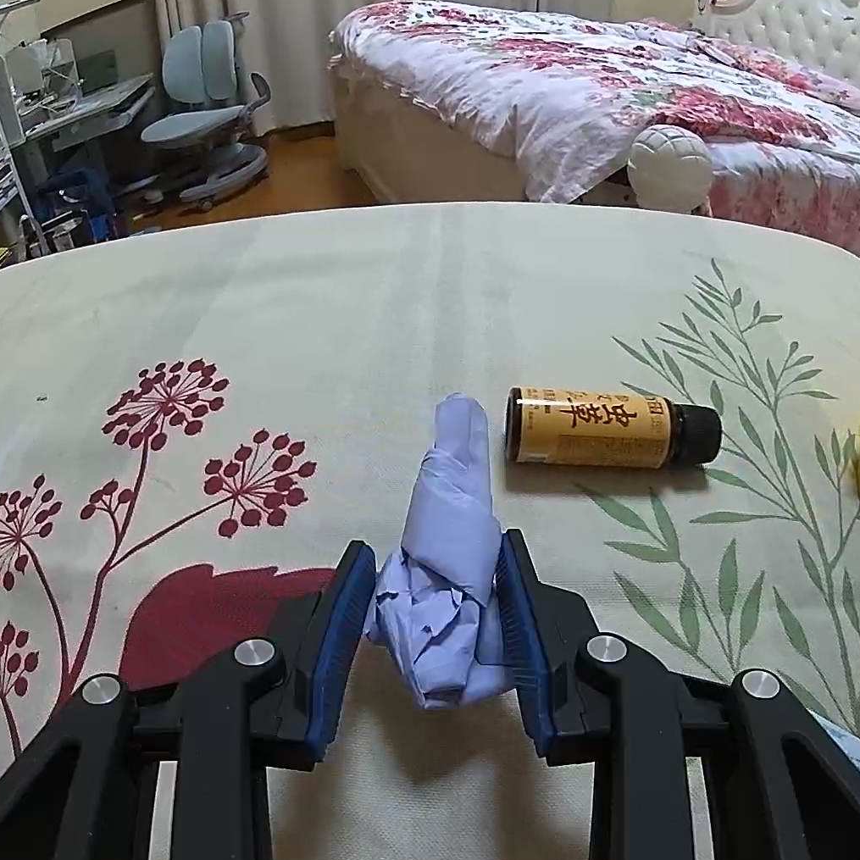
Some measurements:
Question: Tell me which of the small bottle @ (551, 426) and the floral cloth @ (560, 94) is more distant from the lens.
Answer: The floral cloth is more distant.

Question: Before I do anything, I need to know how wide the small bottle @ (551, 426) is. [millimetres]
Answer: It's about 22 millimetres across.

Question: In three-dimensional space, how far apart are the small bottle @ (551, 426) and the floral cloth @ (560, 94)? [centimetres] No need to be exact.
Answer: That's roughly 58 centimetres.

